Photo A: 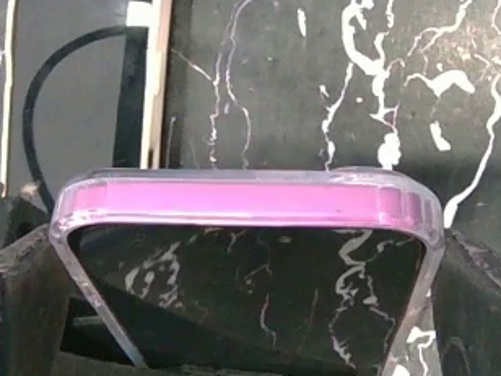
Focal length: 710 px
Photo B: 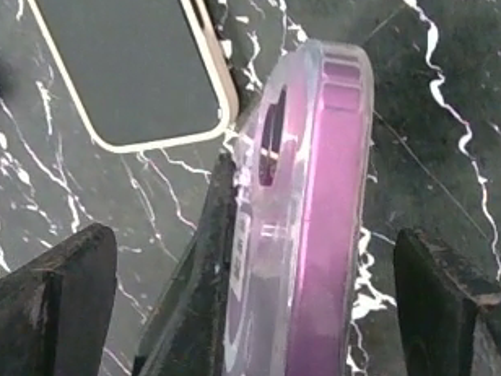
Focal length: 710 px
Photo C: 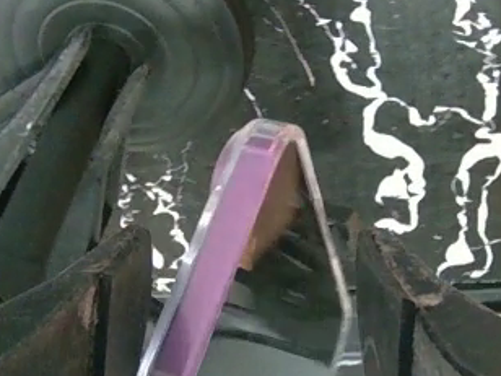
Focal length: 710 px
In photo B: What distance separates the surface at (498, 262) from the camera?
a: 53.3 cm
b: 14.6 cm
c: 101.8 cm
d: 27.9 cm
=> d
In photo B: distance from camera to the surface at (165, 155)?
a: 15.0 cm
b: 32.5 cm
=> b
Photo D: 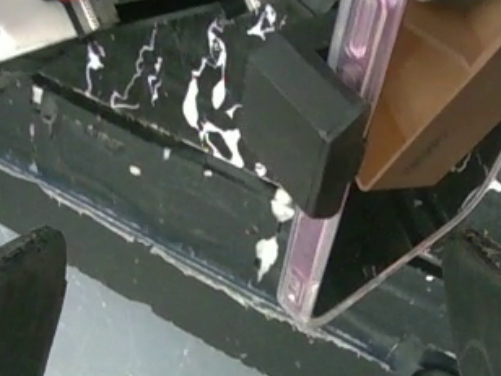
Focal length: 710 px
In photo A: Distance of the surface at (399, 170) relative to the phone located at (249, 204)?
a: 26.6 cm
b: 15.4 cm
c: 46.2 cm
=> b
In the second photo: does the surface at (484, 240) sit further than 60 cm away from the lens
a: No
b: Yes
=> a
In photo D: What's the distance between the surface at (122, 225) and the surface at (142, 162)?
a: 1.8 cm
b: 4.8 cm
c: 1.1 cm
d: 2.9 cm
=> b
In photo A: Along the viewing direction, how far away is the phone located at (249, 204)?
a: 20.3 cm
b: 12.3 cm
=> b
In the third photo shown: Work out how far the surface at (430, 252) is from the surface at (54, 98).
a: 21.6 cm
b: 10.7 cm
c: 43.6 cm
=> a
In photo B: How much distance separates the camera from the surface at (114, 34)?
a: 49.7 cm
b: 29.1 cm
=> b
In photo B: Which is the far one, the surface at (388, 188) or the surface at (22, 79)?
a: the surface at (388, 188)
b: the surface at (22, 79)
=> b
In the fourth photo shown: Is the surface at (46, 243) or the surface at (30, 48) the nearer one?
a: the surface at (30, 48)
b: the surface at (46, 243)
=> b
